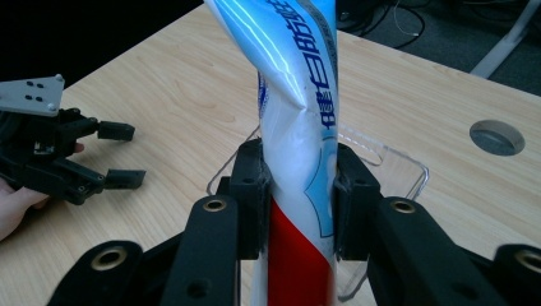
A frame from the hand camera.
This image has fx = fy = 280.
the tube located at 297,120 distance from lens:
7.8 cm
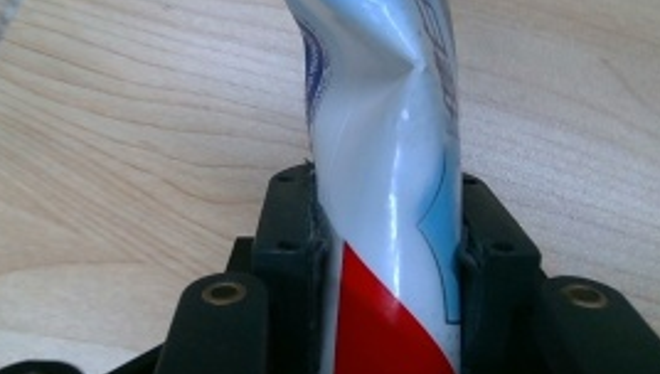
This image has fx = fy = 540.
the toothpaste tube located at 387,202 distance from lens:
7.9 cm
